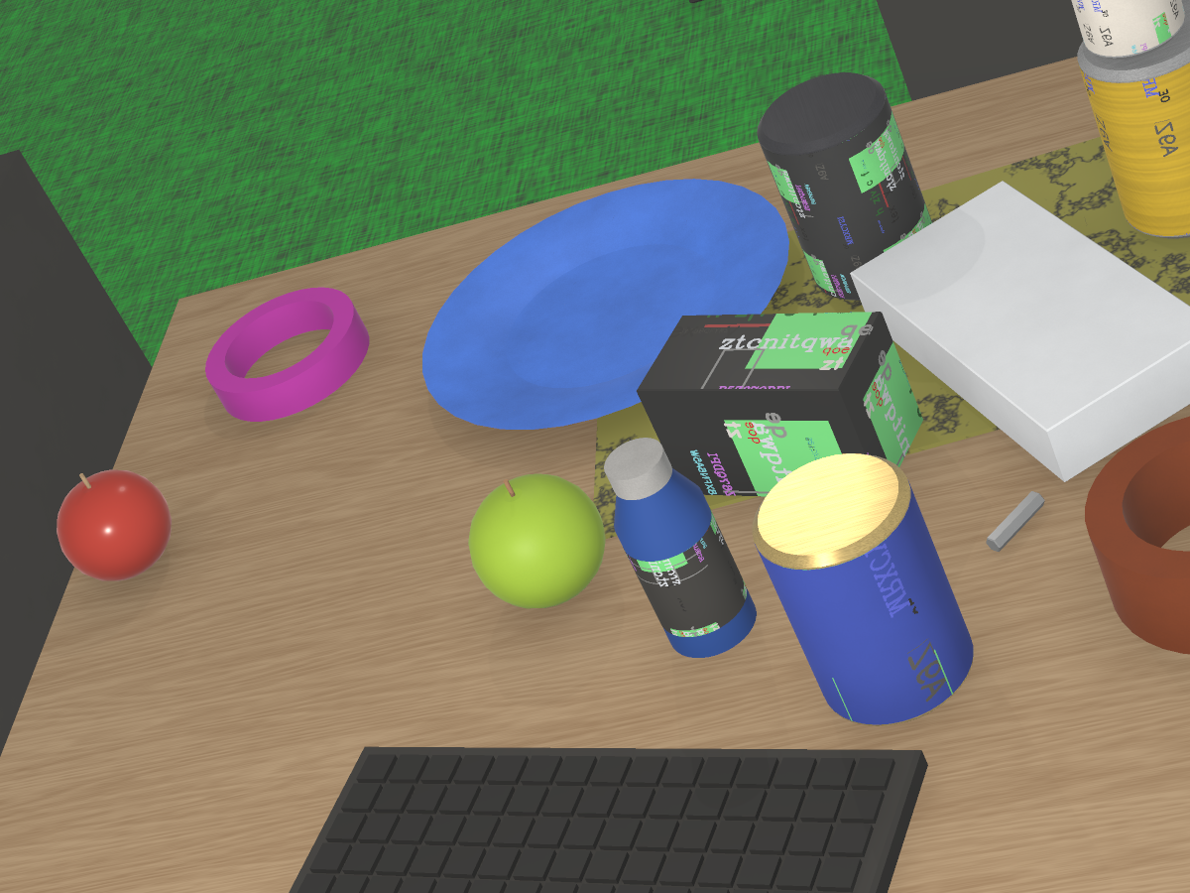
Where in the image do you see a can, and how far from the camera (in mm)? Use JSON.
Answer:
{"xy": [864, 588], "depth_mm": 1095}

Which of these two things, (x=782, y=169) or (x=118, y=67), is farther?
(x=118, y=67)

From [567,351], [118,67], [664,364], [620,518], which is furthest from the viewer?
[118,67]

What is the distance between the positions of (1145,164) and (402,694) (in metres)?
0.480

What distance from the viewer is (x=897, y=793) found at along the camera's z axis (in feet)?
3.601

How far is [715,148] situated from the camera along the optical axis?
303.2cm

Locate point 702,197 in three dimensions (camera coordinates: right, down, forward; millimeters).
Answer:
(66, -153, 1534)

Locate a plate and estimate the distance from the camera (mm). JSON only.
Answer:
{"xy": [598, 301], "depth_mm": 1507}

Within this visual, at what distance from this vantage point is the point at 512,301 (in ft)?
5.046

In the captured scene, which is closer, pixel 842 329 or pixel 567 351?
pixel 842 329

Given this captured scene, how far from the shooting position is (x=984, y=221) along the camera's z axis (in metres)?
1.364

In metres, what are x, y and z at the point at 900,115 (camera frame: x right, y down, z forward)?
(0.190, -0.206, 1.553)

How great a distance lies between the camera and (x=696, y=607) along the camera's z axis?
1.214 m

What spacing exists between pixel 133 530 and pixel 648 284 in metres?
0.338

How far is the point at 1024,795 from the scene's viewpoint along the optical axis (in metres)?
1.088

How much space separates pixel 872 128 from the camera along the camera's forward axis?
1.350 meters

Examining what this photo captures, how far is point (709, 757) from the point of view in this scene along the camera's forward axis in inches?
45.46

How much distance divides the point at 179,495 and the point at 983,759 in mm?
606

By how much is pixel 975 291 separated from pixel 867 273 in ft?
0.239
